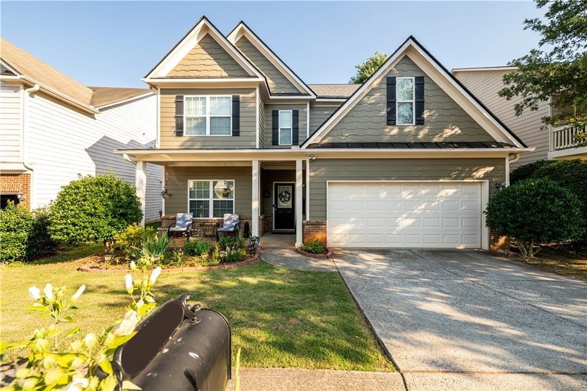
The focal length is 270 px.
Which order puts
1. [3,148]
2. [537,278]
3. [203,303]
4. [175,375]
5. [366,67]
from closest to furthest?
1. [175,375]
2. [203,303]
3. [537,278]
4. [3,148]
5. [366,67]

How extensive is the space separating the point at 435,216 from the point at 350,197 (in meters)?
2.95

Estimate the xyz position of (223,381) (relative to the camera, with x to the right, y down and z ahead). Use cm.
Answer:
(-57, 153, 219)

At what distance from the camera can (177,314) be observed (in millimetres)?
1915

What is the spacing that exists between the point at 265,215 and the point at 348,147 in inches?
217

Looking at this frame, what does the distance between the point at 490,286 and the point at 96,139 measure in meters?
16.2

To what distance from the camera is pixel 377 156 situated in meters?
9.09

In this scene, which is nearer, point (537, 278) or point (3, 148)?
point (537, 278)

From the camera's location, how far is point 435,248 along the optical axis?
902cm

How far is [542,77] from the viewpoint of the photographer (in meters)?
7.84

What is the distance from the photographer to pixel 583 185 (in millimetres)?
7855

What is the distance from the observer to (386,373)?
283 centimetres

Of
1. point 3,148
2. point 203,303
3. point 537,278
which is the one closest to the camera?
point 203,303

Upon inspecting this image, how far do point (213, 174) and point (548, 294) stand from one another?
10.9 meters

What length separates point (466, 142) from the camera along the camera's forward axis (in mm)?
9234

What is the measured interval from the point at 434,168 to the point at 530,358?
6.87 meters

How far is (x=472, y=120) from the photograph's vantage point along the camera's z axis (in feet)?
30.5

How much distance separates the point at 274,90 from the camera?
12727 millimetres

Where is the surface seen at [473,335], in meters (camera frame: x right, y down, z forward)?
(2.47, 1.92, 3.65)

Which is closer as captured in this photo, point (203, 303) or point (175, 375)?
point (175, 375)

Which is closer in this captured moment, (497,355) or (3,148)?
(497,355)

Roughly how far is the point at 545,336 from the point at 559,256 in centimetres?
652

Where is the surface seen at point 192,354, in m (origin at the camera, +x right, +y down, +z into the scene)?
(-0.67, 1.05, 1.76)
